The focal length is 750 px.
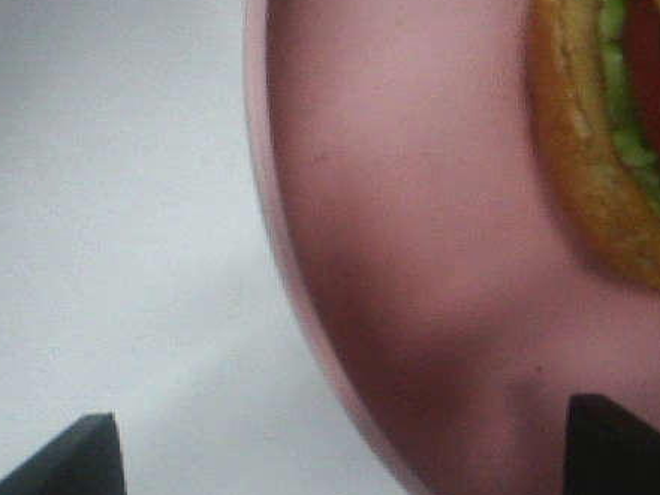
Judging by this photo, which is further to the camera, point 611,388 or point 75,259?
point 75,259

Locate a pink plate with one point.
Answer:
(410, 229)

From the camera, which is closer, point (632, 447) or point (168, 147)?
point (632, 447)

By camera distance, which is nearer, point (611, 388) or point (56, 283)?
point (611, 388)

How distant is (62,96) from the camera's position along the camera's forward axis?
0.658 feet

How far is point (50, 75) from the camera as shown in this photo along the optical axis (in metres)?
0.200

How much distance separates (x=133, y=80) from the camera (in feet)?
0.671

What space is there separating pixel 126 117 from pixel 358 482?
12.2 centimetres

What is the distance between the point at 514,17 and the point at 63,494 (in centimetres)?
12.2

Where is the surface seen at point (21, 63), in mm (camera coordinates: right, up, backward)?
(-81, 48, -199)

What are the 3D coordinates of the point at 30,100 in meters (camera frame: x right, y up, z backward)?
(-0.079, 0.038, -0.199)

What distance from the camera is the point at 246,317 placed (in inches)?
8.29

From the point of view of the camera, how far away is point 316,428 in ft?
0.705

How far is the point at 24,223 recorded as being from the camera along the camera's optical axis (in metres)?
0.199

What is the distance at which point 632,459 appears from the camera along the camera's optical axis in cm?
9.6

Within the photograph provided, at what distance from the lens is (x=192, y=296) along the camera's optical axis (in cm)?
20.8

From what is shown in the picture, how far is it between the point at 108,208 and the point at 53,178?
0.052 ft

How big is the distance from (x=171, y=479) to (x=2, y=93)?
0.369 feet
